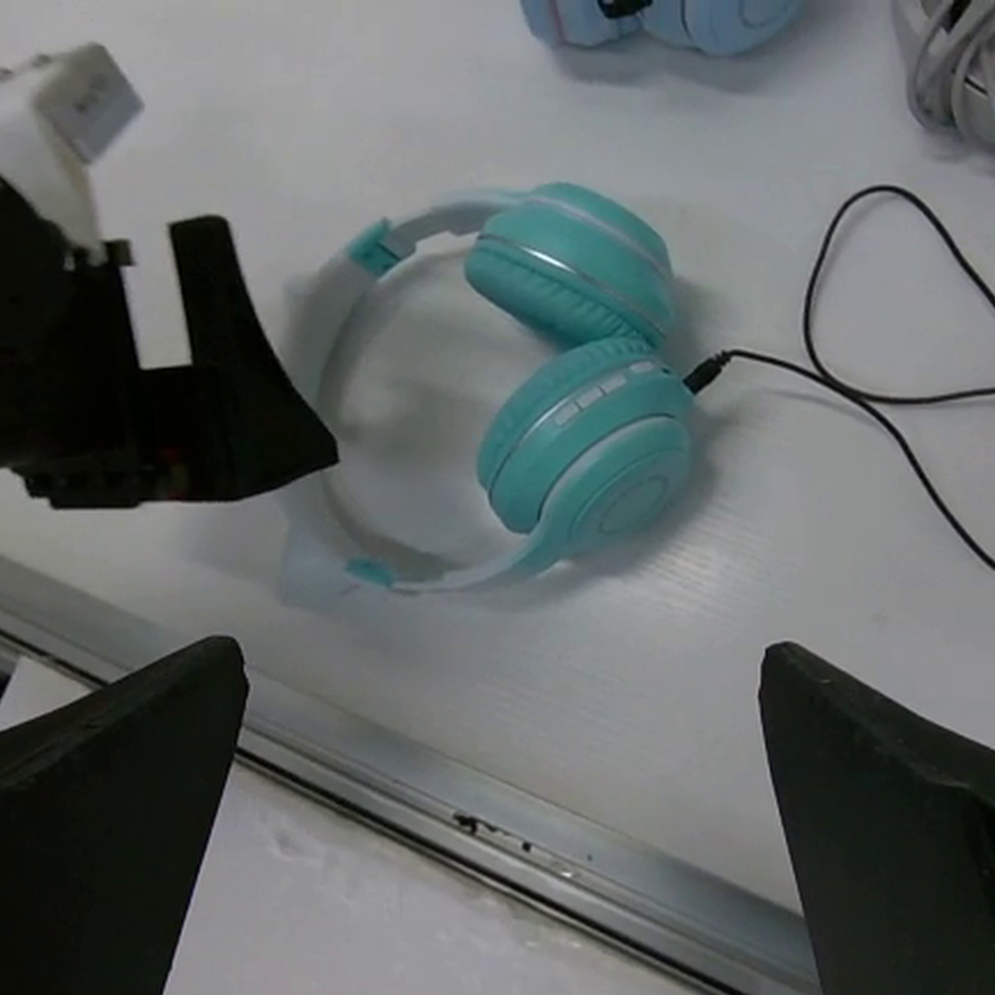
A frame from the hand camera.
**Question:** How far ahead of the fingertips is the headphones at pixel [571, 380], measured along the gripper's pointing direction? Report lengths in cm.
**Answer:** 17.6 cm

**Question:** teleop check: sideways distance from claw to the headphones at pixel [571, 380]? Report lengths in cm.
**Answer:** 1.9 cm right

